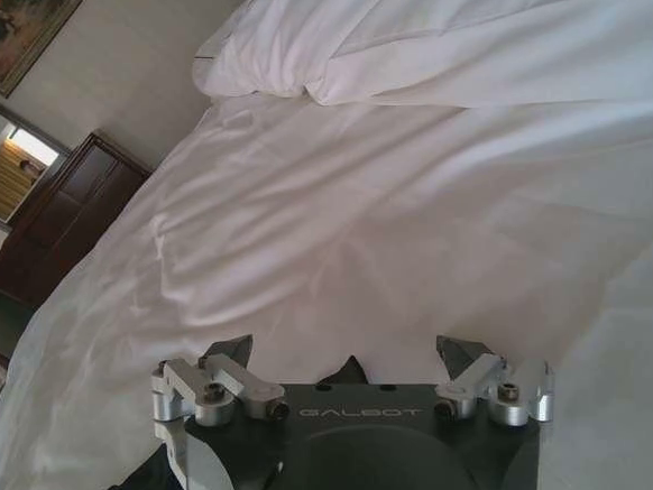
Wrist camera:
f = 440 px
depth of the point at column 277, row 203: 19.1 inches
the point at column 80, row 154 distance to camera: 105.0 inches
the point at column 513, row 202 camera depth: 9.2 inches
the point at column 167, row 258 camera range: 26.6 inches
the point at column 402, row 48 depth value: 13.1 inches
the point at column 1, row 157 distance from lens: 112.9 inches
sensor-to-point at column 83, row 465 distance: 18.7 inches
